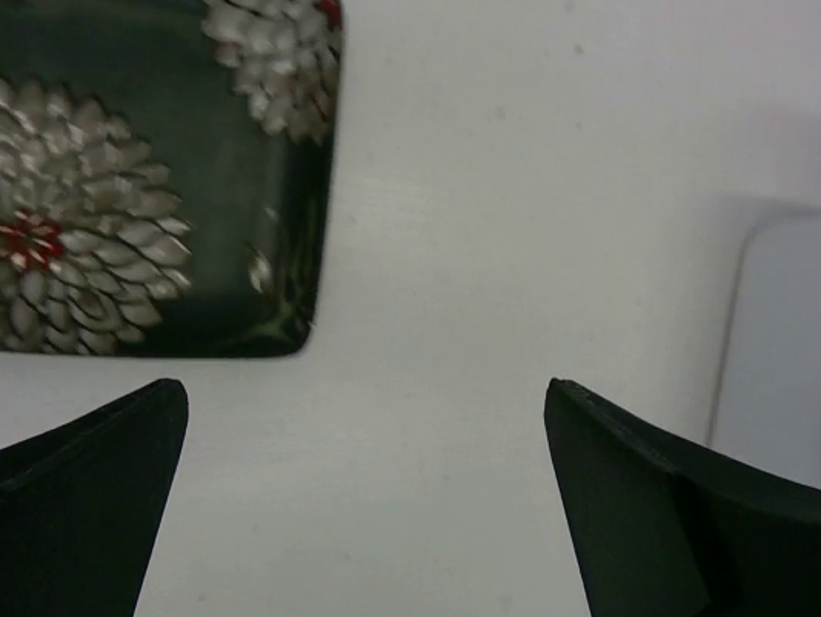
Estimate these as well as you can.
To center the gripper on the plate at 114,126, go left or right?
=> Left.
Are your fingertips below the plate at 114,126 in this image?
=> Yes.
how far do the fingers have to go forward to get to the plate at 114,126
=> 168 mm.
